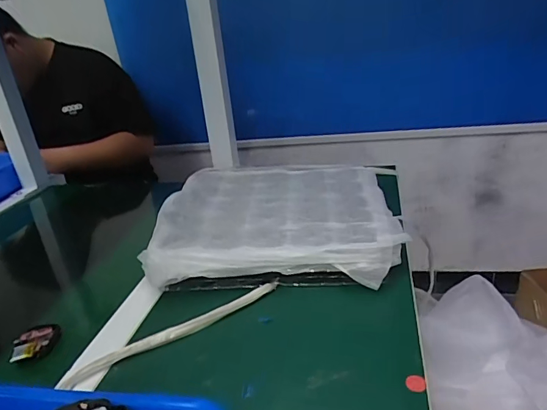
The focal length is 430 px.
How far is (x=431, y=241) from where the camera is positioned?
3.791ft

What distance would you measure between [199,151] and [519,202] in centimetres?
82.8

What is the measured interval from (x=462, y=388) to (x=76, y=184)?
0.987 m

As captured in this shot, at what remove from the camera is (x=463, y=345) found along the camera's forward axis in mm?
613

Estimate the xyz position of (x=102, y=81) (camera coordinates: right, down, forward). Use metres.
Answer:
(-0.438, -0.316, 1.092)

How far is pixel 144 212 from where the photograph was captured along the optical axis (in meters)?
1.237

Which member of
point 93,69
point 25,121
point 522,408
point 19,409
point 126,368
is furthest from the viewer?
point 93,69

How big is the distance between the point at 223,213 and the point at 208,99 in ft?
0.829

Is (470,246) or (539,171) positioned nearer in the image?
(539,171)

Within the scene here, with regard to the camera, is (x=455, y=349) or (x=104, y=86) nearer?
(x=455, y=349)

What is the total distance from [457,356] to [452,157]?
524 millimetres

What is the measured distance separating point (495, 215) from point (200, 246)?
2.867 feet

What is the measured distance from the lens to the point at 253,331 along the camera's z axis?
443 mm

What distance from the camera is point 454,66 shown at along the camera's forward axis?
70.0 cm

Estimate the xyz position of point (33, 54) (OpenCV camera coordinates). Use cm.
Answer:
(-58.9, -36.9, 104.6)

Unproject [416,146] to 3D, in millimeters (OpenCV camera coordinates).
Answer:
(333, -137, 994)

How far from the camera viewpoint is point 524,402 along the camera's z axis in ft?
1.801

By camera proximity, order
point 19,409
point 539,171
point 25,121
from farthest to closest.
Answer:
point 539,171 > point 25,121 > point 19,409

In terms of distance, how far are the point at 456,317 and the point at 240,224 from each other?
348 millimetres

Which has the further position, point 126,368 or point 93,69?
point 93,69

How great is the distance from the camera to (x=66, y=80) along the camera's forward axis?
1088 millimetres

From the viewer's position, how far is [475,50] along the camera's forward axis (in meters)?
0.665

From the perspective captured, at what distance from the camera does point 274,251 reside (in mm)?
476
